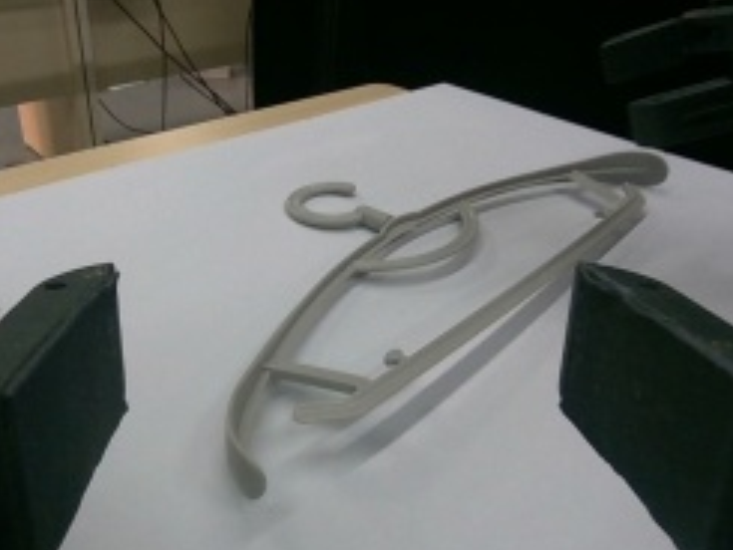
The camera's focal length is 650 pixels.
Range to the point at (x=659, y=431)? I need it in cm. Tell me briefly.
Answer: The z-distance from the camera to the point at (x=659, y=431) is 8.5cm.
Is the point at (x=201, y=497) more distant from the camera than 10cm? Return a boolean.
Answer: True
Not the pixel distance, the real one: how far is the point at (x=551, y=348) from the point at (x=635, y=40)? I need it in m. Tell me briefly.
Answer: As the crow flies, the point at (x=551, y=348) to the point at (x=635, y=40) is 0.171m.
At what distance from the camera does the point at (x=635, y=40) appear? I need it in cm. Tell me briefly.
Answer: Looking through the camera, the point at (x=635, y=40) is about 36.0cm away.
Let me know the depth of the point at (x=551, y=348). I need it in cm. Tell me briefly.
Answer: From the lens, the point at (x=551, y=348) is about 34.4cm away.
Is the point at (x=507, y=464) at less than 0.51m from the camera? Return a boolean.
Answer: True
